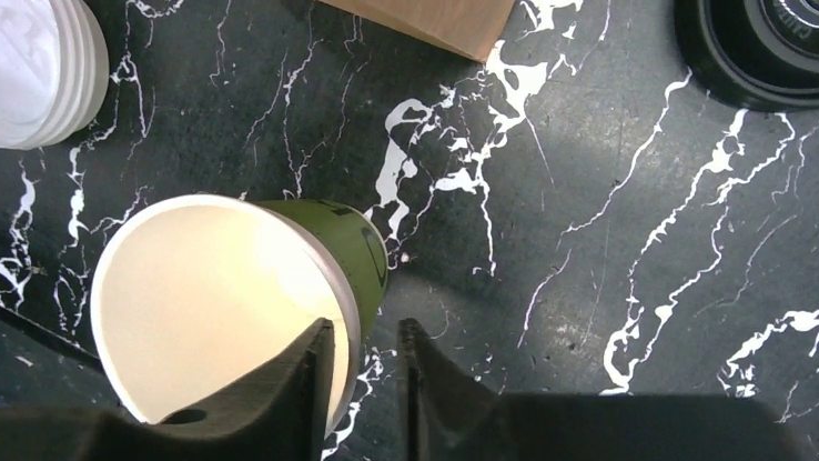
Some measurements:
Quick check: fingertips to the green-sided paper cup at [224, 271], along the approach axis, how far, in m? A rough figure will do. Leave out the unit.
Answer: 0.03
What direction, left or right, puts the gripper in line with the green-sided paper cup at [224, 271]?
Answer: left
